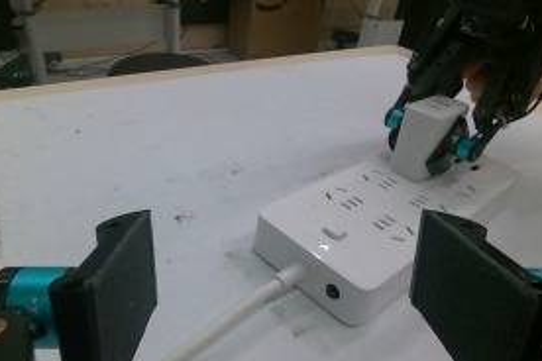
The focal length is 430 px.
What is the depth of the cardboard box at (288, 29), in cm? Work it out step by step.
Actual span ≈ 59.3 cm
Opposite edges: (228, 29), (321, 29)
Span in the image = 321 − 228 = 93 px
Distance from the camera = focal length × actual span / span in the image = 430 × 59.3 / 93 = 274.2 cm
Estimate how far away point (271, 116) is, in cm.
44.2
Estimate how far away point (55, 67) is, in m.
2.25
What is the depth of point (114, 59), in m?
2.38
